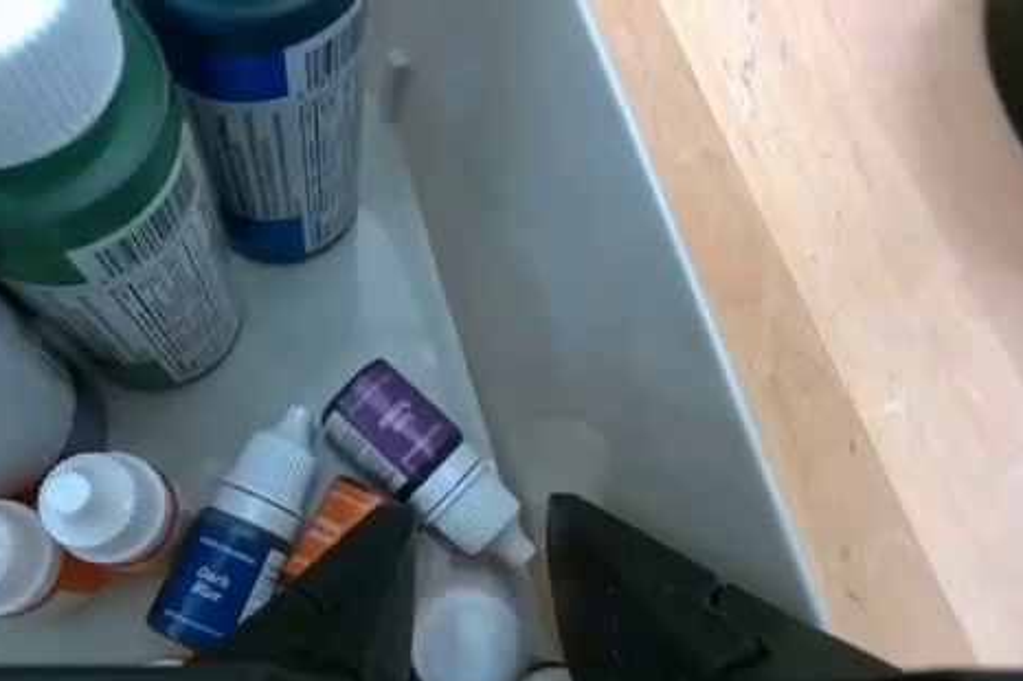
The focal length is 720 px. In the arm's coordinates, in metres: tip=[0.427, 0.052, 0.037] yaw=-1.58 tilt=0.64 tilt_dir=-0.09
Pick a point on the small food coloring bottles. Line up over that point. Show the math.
Small food coloring bottles: pixel (405, 433)
Spot straight below the gripper: (467, 531)
Gap right in the picture: about -0.011 m
Gap up in the picture: about 0.017 m
Picture right, in the arm's axes = (cos(yaw), sin(yaw)) = (cos(-1.58), sin(-1.58)) = (-0.009, -1.000)
Picture up, in the arm's axes = (-sin(yaw), cos(yaw)) = (1.000, -0.009)
Move = gap right * picture right + gap up * picture up = -0.011 * (-0.009, -1.000) + 0.017 * (1.000, -0.009) = (0.017, 0.011) m
Target = tip + move = (0.427, 0.052) + (0.017, 0.011) = (0.444, 0.063) m
Length of the move = sqrt(0.017^2 + 0.011^2) = 0.02025 m
Lined up before the move (within 0.02 m)? 0.02025 >= 0.02, so no
